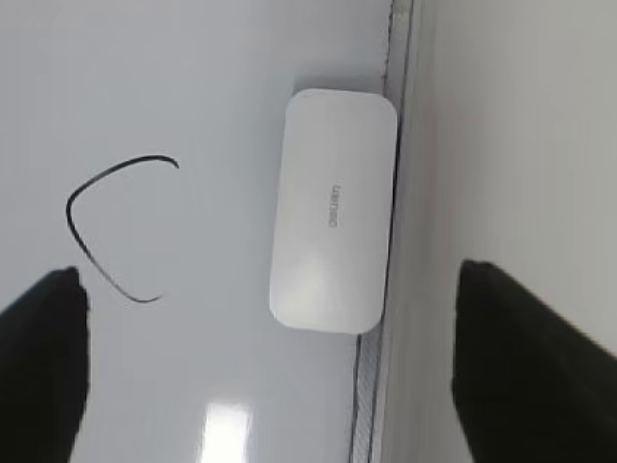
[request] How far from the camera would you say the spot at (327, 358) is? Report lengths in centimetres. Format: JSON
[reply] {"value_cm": 41.8}
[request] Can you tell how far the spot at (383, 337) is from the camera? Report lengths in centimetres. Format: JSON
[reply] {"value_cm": 41.8}
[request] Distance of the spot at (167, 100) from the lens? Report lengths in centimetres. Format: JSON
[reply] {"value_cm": 42.1}
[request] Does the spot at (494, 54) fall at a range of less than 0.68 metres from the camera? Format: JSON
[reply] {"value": true}
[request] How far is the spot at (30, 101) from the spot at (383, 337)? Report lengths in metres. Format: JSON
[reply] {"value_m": 0.250}
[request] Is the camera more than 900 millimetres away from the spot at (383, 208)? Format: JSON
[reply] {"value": false}
